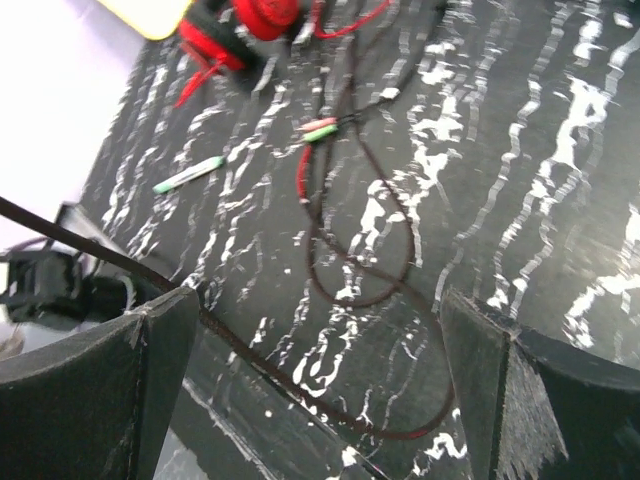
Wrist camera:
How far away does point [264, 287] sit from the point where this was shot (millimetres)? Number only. 450
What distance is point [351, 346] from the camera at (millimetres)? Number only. 371
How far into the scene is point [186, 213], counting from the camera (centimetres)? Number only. 56.3
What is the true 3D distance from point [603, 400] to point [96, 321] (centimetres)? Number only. 58.5
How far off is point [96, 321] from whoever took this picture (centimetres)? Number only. 54.5
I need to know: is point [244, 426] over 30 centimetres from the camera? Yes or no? Yes.
